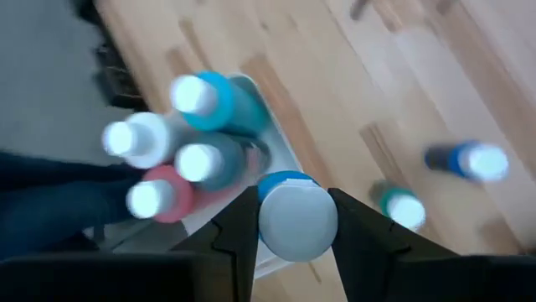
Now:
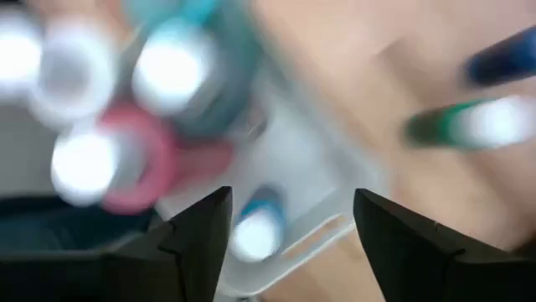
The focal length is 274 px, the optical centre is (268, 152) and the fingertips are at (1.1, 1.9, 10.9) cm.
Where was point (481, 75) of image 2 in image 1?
[430, 165]
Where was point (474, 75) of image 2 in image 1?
[428, 163]
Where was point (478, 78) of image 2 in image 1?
[430, 166]
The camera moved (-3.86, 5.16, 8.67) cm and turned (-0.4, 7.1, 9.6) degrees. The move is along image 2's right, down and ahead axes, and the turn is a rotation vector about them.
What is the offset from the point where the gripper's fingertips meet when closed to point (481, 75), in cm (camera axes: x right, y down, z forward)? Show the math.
In image 1: (430, 165)
Lens distortion: small
Corrected for the turn = (430, 165) rotated by (0.4, -7.1, -9.6) degrees = (387, 140)
Disparity in x = 387 - 481 = -94 px
Pixels from centre = 387 - 268 = 119 px
Depth = (focal length * move right - pixels from centre * move ahead) / disparity = (274 * (-3.86) - 119 * 8.67) / (-94) = (-1057.64 - 1031.73) / (-94) = -2089.37 / (-94) = 22.2 cm
Right of the camera ≈ 17.5 cm
Down from the camera ≈ -6.3 cm
From the fingertips = (right, down, depth) - fingertips = (17.5, -6.3, 22.2) - (1.1, 1.9, 10.9) = (16.4, -8.2, 11.3) cm
Would closing now pinch that exact spot? no
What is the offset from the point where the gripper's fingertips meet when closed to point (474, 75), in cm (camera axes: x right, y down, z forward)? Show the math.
In image 1: (428, 163)
Lens distortion: small
Corrected for the turn = (428, 163) rotated by (0.4, -7.1, -9.6) degrees = (385, 138)
Disparity in x = 385 - 474 = -89 px
Pixels from centre = 385 - 268 = 117 px
Depth = (focal length * move right - pixels from centre * move ahead) / disparity = (274 * (-3.86) - 117 * 8.67) / (-89) = (-1057.64 - 1014.39) / (-89) = -2072.03 / (-89) = 23.3 cm
Right of the camera ≈ 17.8 cm
Down from the camera ≈ -6.6 cm
From the fingertips = (right, down, depth) - fingertips = (17.8, -6.6, 23.3) - (1.1, 1.9, 10.9) = (16.7, -8.5, 12.4) cm
Would closing now pinch that exact spot? no
